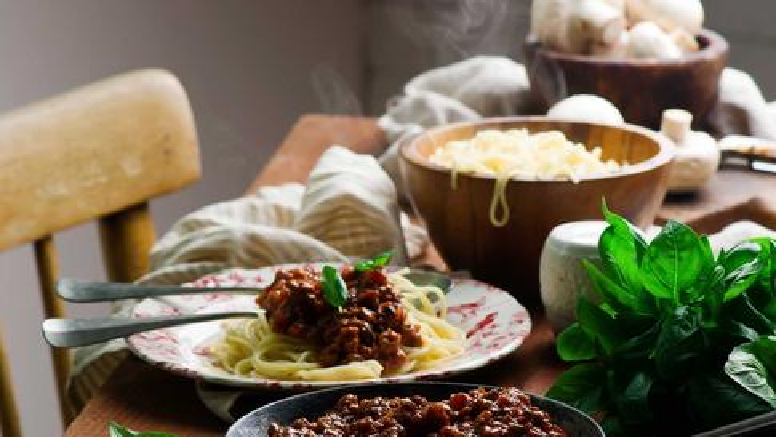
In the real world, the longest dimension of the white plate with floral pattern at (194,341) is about 1 foot.
